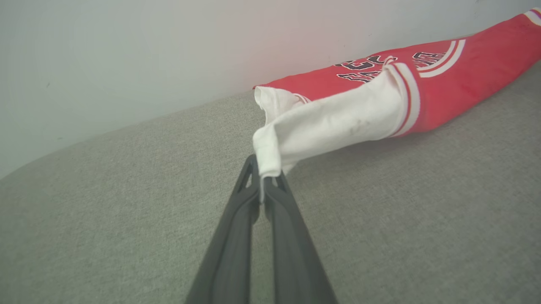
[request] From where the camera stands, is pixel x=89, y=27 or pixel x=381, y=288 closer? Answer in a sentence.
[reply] Checking pixel x=89, y=27 against pixel x=381, y=288, the one with less depth is pixel x=381, y=288.
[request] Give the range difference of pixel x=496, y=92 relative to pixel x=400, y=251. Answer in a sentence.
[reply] The depth offset of pixel x=496, y=92 relative to pixel x=400, y=251 is 10.0 centimeters.
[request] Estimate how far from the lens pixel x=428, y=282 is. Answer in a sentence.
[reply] Pixel x=428, y=282 lies at roughly 11.6 centimeters from the camera.
